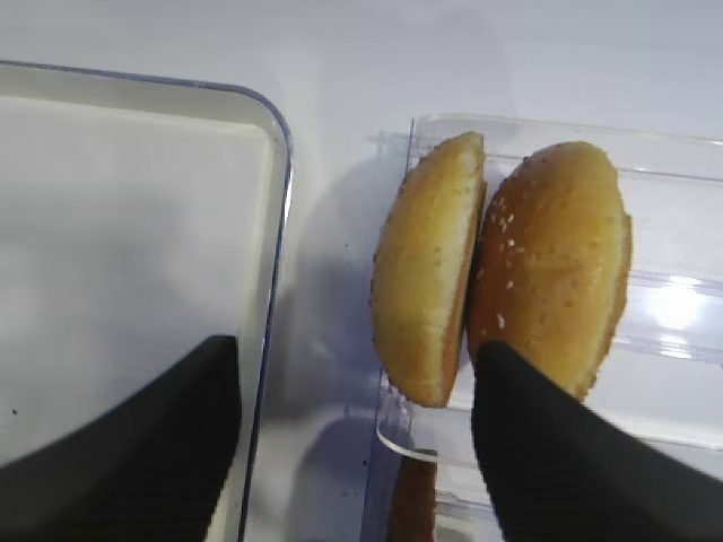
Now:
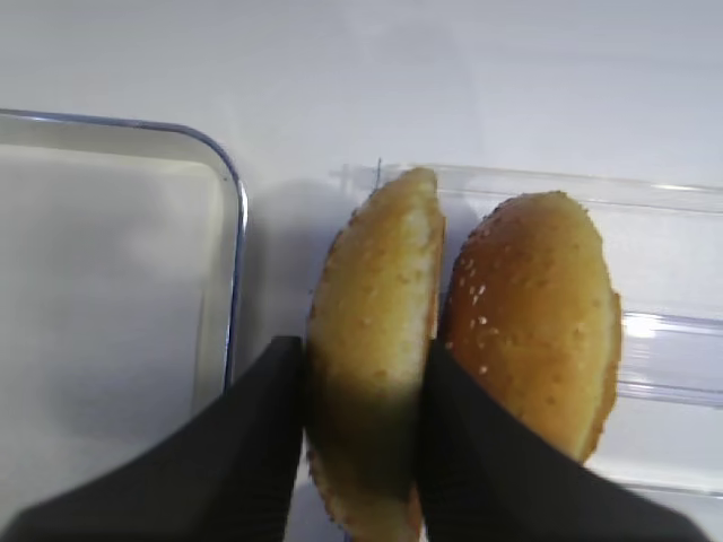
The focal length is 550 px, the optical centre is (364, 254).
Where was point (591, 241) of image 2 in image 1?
[607, 172]
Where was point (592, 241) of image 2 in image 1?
[608, 172]
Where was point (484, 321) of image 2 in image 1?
[512, 243]
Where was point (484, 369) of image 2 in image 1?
[510, 284]
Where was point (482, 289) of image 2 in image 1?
[511, 218]
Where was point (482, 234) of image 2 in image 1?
[513, 177]
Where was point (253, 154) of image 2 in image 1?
[300, 119]
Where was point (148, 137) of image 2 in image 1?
[210, 98]
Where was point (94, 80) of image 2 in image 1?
[161, 49]
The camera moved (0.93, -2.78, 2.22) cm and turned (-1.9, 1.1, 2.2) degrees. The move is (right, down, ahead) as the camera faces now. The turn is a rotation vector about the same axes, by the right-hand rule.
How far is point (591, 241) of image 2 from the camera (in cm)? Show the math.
In image 1: (607, 172)
Lens distortion: small
With the camera's turn undone = (607, 172) rotated by (1.9, -1.1, -2.2) degrees = (592, 145)
Parallax in y = 145 - 241 = -96 px
Pixels from centre = 145 - 254 = -109 px
Depth = (focal length * move down - pixels from centre * move ahead) / parallax = (550 * (-2.78) - (-109) * 2.22) / (-96) = (-1529 - (-241.98)) / (-96) = -1287.02 / (-96) = 13.4 cm
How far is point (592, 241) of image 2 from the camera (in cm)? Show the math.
In image 1: (608, 172)
Lens distortion: small
With the camera's turn undone = (608, 172) rotated by (1.9, -1.1, -2.2) degrees = (593, 145)
Parallax in y = 145 - 241 = -96 px
Pixels from centre = 145 - 254 = -109 px
Depth = (focal length * move down - pixels from centre * move ahead) / parallax = (550 * (-2.78) - (-109) * 2.22) / (-96) = (-1529 - (-241.98)) / (-96) = -1287.02 / (-96) = 13.4 cm
